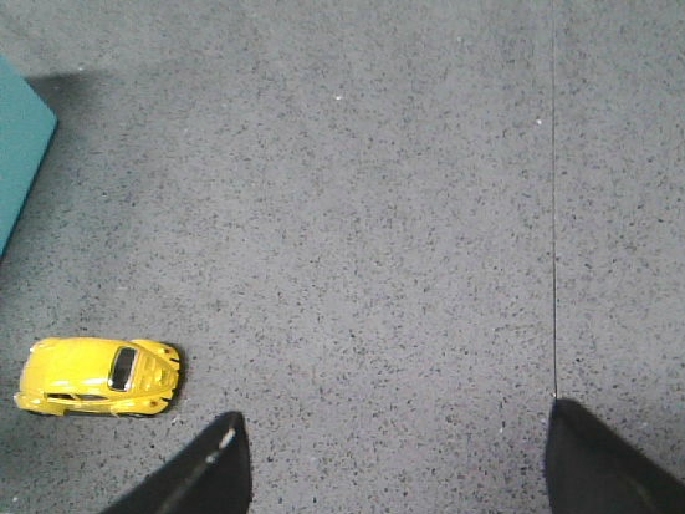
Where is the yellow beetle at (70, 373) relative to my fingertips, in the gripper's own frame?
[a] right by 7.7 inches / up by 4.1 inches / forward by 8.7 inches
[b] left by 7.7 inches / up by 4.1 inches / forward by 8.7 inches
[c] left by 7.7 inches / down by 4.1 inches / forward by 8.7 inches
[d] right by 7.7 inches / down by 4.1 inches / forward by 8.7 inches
[c]
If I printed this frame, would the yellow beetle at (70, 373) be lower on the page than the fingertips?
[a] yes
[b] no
[b]
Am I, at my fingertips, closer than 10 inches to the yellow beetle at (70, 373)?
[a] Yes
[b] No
[b]
